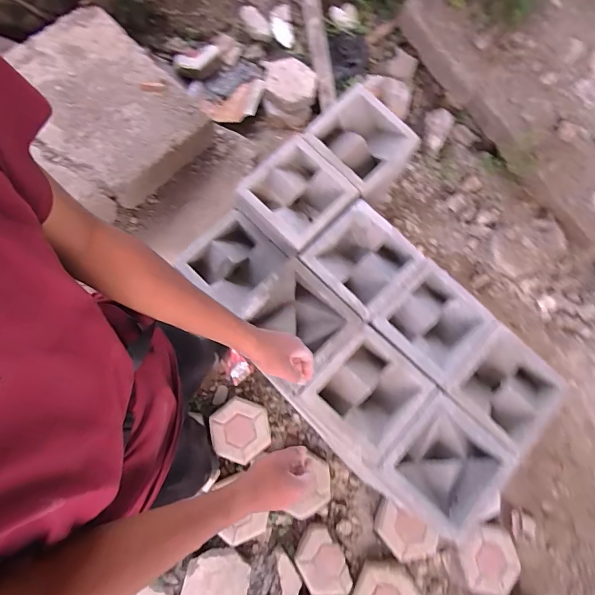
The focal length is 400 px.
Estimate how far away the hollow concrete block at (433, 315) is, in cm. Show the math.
Endpoints: (405, 287), (475, 350)
Actual size: about 20.7 cm
Size in pixels = sqrt((475 - 405)^2 + (350 - 287)^2) = 94 px
Depth = focal length * actual size / size in pixels = 400 * 20.7 / 94 = 88.1 cm
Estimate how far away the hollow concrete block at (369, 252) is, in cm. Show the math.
Endpoints: (329, 227), (396, 292)
Actual size: about 20.7 cm
Size in pixels = sqrt((396 - 329)^2 + (292 - 227)^2) = 93 px
Depth = focal length * actual size / size in pixels = 400 * 20.7 / 93 = 89.0 cm
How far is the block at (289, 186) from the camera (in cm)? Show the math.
Endpoints: (261, 229), (328, 162)
Actual size: about 21.8 cm
Size in pixels = sqrt((328 - 261)^2 + (229 - 162)^2) = 95 px
Depth = focal length * actual size / size in pixels = 400 * 21.8 / 95 = 91.8 cm
